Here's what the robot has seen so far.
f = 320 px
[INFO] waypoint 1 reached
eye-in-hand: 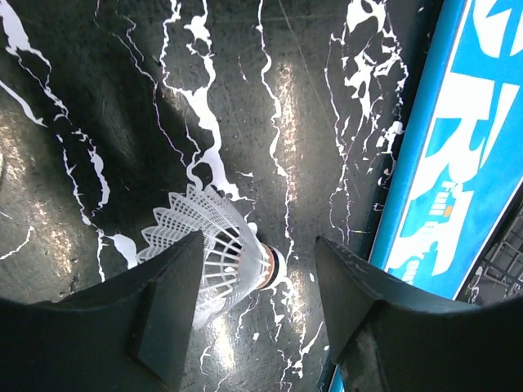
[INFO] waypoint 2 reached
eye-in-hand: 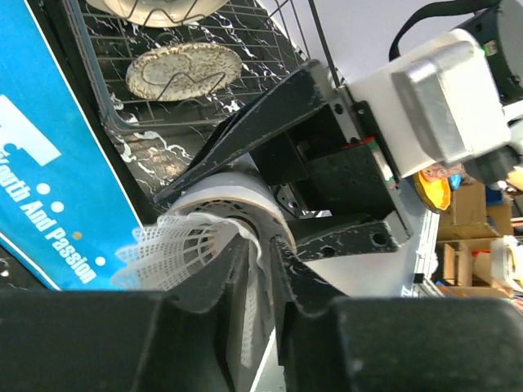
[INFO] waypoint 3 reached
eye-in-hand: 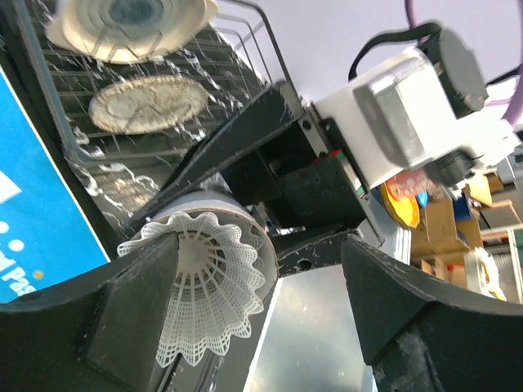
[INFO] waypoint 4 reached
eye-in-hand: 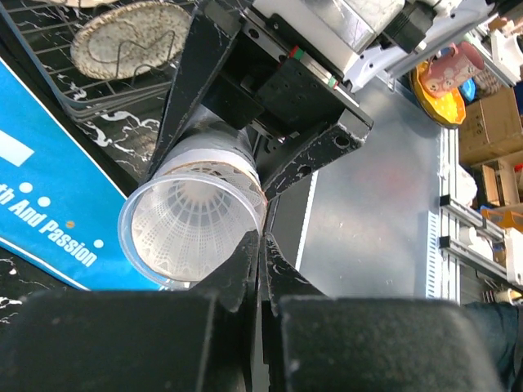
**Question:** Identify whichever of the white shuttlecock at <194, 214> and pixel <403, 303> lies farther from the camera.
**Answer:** the white shuttlecock at <194, 214>

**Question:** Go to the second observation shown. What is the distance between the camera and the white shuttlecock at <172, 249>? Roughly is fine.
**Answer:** roughly 15 cm

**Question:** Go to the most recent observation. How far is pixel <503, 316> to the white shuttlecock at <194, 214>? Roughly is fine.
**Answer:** roughly 99 cm

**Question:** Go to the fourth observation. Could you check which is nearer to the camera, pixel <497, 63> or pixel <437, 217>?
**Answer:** pixel <437, 217>

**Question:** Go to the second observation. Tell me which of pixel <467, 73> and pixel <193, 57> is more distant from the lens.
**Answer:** pixel <193, 57>

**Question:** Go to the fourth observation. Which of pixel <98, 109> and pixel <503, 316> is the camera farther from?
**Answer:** pixel <503, 316>

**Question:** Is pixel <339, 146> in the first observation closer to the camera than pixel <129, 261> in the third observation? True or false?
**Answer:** false

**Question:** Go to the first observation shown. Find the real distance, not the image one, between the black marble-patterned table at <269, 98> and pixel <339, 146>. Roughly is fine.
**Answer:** roughly 6 cm

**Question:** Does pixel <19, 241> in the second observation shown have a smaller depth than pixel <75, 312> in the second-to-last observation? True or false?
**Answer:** false

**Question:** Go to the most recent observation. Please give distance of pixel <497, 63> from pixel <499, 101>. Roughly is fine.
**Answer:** roughly 142 cm

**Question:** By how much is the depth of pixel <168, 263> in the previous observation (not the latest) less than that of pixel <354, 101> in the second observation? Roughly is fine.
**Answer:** 4 cm

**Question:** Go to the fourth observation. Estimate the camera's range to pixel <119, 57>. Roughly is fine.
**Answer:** roughly 40 cm

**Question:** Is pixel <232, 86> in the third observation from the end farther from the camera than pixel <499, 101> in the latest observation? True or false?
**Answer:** false

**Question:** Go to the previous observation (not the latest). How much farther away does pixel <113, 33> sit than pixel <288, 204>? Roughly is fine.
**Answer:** roughly 22 cm

